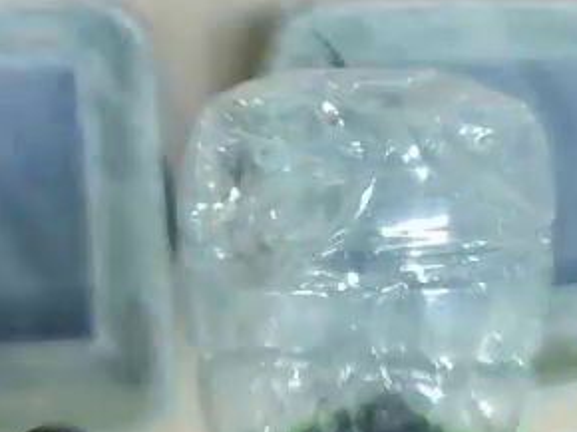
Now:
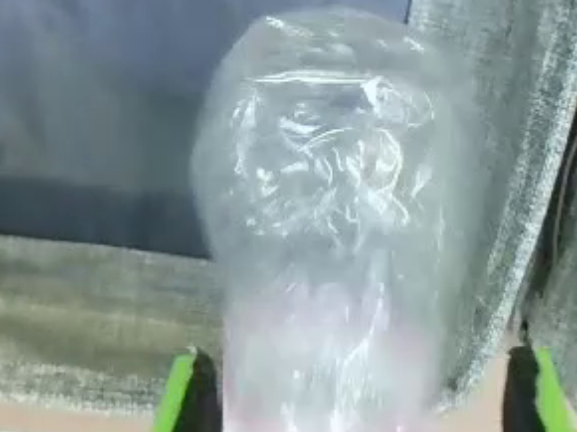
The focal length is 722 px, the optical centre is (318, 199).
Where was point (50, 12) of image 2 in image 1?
out of view
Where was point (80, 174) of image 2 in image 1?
out of view
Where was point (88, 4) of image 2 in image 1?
out of view
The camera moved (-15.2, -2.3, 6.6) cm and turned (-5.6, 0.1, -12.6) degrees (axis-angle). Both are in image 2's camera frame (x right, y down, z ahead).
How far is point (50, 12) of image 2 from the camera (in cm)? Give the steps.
In image 1: out of view, so can't triangulate
Depth: about 27.9 cm
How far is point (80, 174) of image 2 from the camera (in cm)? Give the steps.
In image 1: out of view, so can't triangulate
Depth: about 30.7 cm
